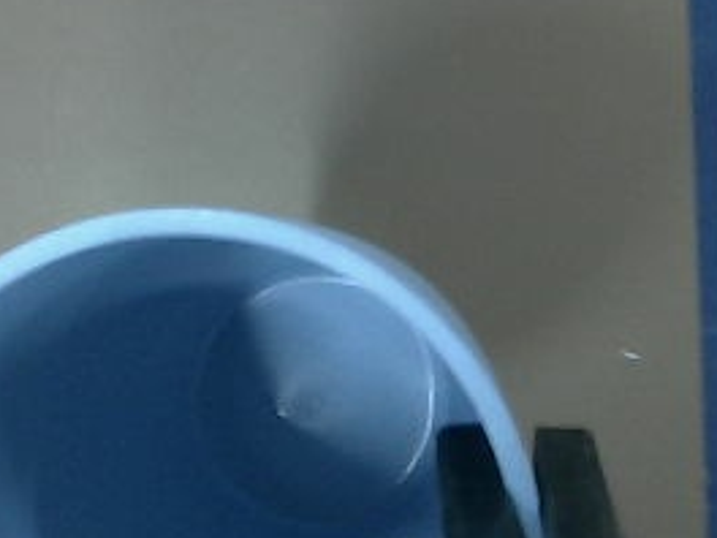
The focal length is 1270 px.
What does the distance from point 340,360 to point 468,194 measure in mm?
78

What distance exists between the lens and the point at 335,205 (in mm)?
308

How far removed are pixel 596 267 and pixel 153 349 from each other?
123mm

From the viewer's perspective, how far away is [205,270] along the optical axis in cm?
21.9

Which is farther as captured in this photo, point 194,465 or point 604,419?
point 604,419

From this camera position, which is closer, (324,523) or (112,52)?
(324,523)

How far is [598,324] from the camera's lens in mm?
306

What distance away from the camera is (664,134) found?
29.8 centimetres

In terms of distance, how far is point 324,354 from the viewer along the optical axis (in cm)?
24.2

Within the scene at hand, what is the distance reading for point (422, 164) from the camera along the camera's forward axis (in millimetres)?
304

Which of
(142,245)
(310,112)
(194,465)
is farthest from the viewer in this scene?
(310,112)

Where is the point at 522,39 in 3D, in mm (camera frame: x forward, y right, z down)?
(298, 39, -55)

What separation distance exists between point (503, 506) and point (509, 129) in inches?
6.80

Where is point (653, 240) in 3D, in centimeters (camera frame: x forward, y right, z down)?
(30.2, 7.1, -0.7)

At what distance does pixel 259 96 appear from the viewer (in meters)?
0.305

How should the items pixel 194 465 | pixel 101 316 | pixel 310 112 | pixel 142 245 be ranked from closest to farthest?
pixel 142 245 < pixel 101 316 < pixel 194 465 < pixel 310 112

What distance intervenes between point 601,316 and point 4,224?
14.7cm

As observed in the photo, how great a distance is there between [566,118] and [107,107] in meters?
0.110

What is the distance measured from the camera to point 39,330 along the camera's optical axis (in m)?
0.182

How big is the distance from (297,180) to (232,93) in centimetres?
2.6

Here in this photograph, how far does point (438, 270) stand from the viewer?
1.009 ft

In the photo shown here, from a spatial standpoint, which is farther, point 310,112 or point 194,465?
point 310,112

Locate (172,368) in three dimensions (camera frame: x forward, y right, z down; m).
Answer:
(0.231, -0.033, 0.018)
